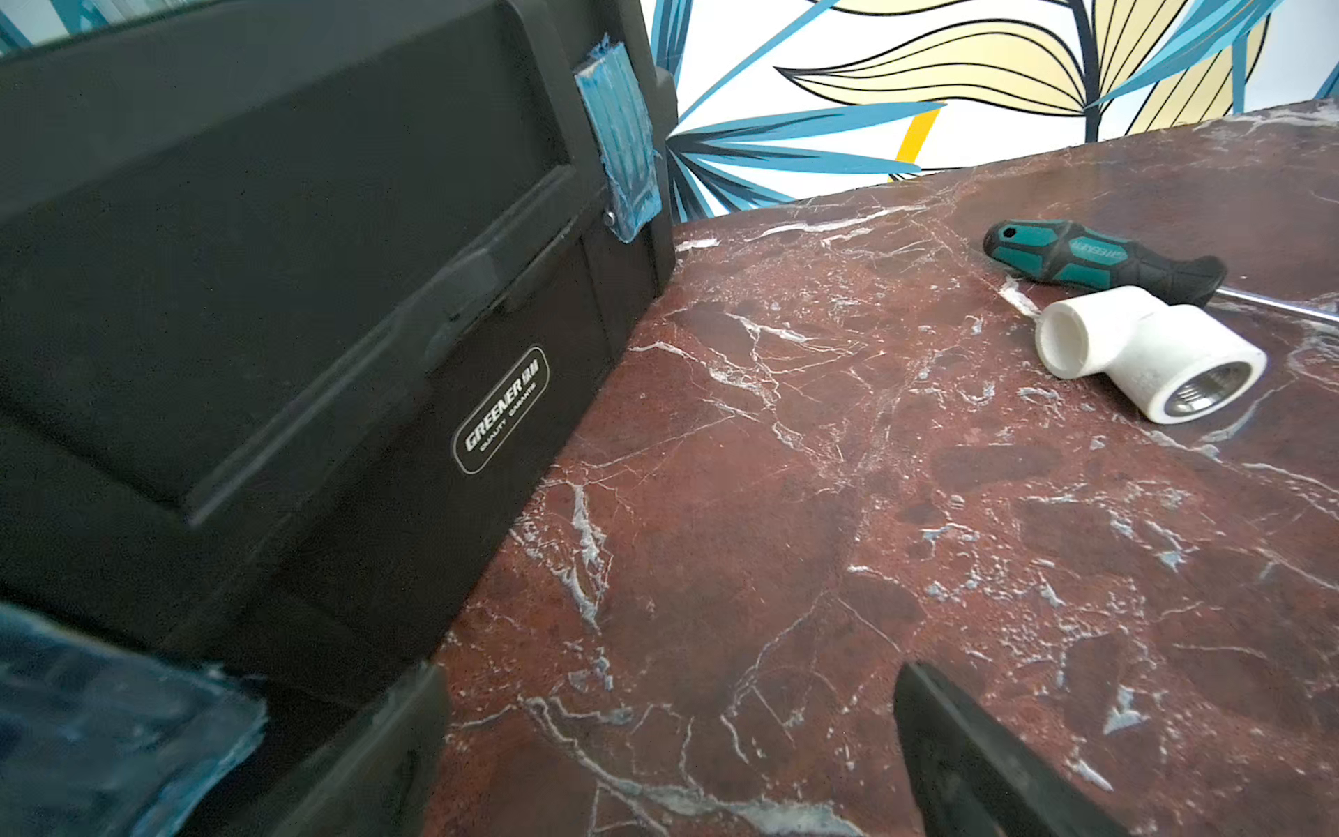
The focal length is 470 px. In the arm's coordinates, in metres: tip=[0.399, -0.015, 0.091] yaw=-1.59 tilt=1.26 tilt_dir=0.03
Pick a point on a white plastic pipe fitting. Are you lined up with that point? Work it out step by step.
White plastic pipe fitting: pixel (1178, 361)
Spot straight below the gripper: (703, 769)
Gap right in the image ≈ 0.199 m
Gap up in the image ≈ 0.114 m
Image right, in the arm's axes = (cos(yaw), sin(yaw)) = (cos(-1.59), sin(-1.59)) = (-0.019, -1.000)
Image up, in the arm's axes = (-sin(yaw), cos(yaw)) = (1.000, -0.019)
Move = gap right * image right + gap up * image up = 0.199 * (-0.019, -1.000) + 0.114 * (1.000, -0.019) = (0.110, -0.201) m
New position = tip + move = (0.399, -0.015) + (0.110, -0.201) = (0.509, -0.216) m
Length of the move = sqrt(0.110^2 + (-0.201)^2) = 0.229 m
Lined up (within 0.02 m)? 0.229 >= 0.02, so no
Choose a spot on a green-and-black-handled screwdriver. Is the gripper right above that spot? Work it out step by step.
Green-and-black-handled screwdriver: pixel (1053, 251)
Spot straight below the gripper: (703, 769)
Gap right in the image ≈ 0.204 m
Gap up in the image ≈ 0.207 m
Image right, in the arm's axes = (cos(yaw), sin(yaw)) = (cos(-1.59), sin(-1.59)) = (-0.019, -1.000)
Image up, in the arm's axes = (-sin(yaw), cos(yaw)) = (1.000, -0.019)
Move = gap right * image right + gap up * image up = 0.204 * (-0.019, -1.000) + 0.207 * (1.000, -0.019) = (0.203, -0.208) m
New position = tip + move = (0.399, -0.015) + (0.203, -0.208) = (0.602, -0.223) m
Length of the move = sqrt(0.203^2 + (-0.208)^2) = 0.291 m
Lined up (within 0.02 m)? 0.291 >= 0.02, so no
